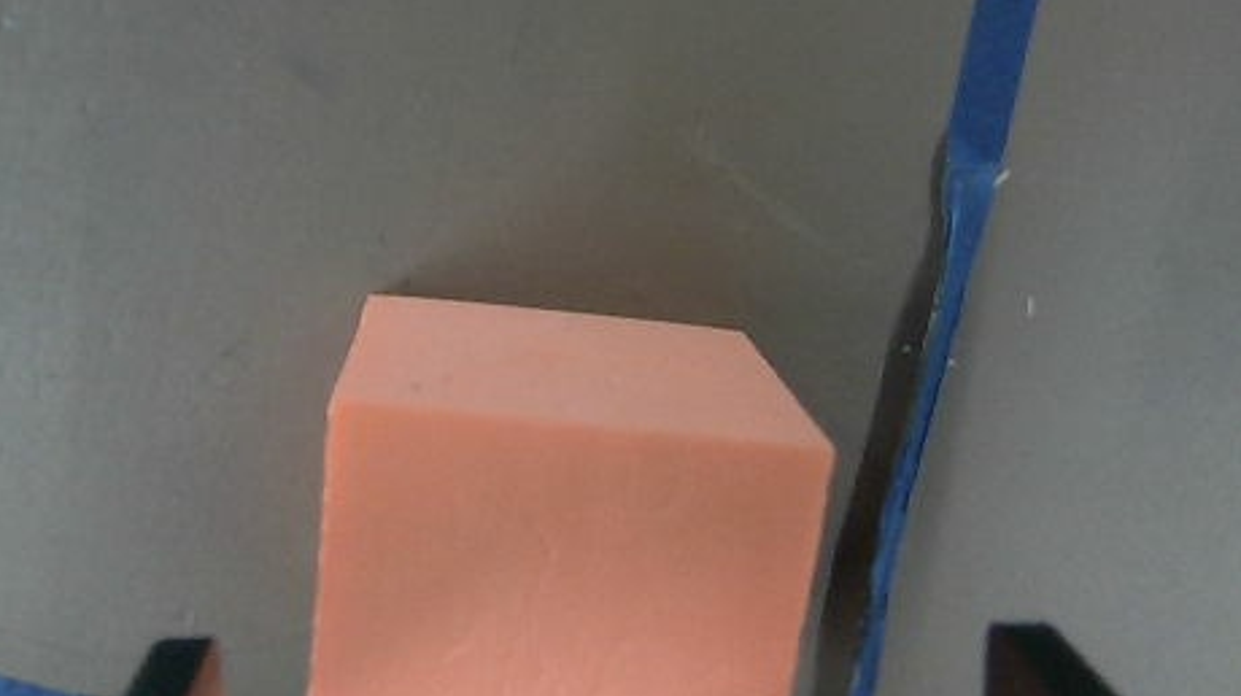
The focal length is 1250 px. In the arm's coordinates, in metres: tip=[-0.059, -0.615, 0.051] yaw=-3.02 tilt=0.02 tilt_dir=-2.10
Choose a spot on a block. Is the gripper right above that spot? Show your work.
Block: pixel (565, 613)
Going straight down, the gripper lands at: (595, 660)
Gap right in the picture ≈ -0.005 m
Gap up in the picture ≈ 0.011 m
Picture right, in the arm's axes = (cos(yaw), sin(yaw)) = (cos(-3.02), sin(-3.02)) = (-0.993, -0.121)
Picture up, in the arm's axes = (-sin(yaw), cos(yaw)) = (0.121, -0.993)
Move = gap right × picture right + gap up × picture up = -0.005 × (-0.993, -0.121) + 0.011 × (0.121, -0.993) = (0.006, -0.010) m
Goal = tip + move = (-0.059, -0.615) + (0.006, -0.010) = (-0.053, -0.625) m
Distance to move = √(0.006² + (-0.010)²) = 0.012 m
Lined up (within 0.02 m)? 0.012 < 0.02, so yes
